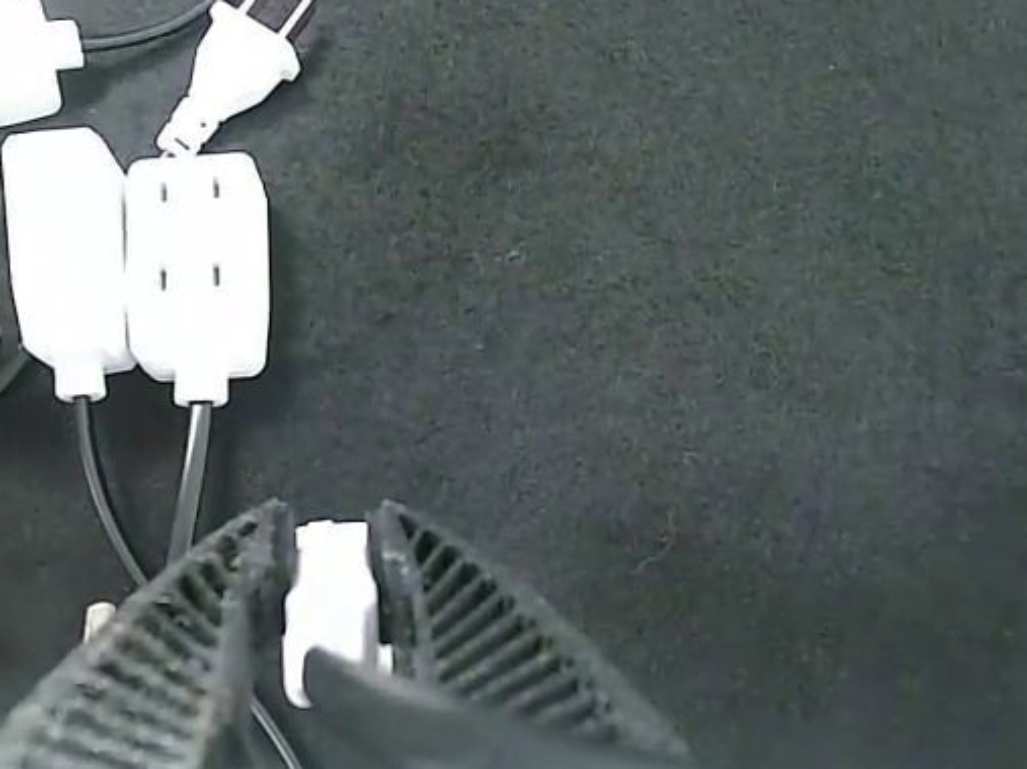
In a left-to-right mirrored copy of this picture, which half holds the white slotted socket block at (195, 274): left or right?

Right

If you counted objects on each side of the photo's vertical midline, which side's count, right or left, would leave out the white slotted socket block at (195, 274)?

Right

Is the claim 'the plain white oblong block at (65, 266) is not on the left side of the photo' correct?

No

